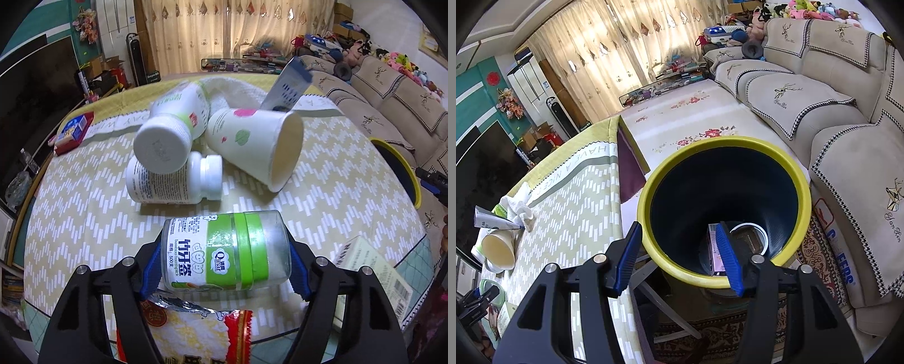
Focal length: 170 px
### Q: distance between the surface at <164, 108> and the blue-white tube at <288, 86>?
a) 0.288 metres b) 0.169 metres c) 0.100 metres d) 0.059 metres
c

### In terms of distance from the camera, does the snack wrapper at <196, 330> exceed the surface at <108, 147>?
a) Yes b) No
b

### Compute the depth of the paper cup at <258, 143> in camera coordinates.
a) 0.085 metres b) 0.126 metres
b

### Now determine: the surface at <346, 255> or the surface at <135, 56>, which is farther from the camera?
a) the surface at <135, 56> b) the surface at <346, 255>
a

### Depth to the surface at <164, 108>, please.
a) 0.017 metres b) 0.116 metres c) 0.032 metres d) 0.061 metres
b

### What's the as-the-crow-flies distance from the surface at <108, 147> to the paper cup at <258, 143>?
a) 0.345 metres b) 0.220 metres c) 0.542 metres
b

### Which has the larger depth value, the surface at <331, 134> or the blue-white tube at <288, 86>?
a) the blue-white tube at <288, 86> b) the surface at <331, 134>
b

### Say the depth of the surface at <194, 275>.
a) 0.017 metres b) 0.028 metres c) 0.078 metres d) 0.047 metres
c

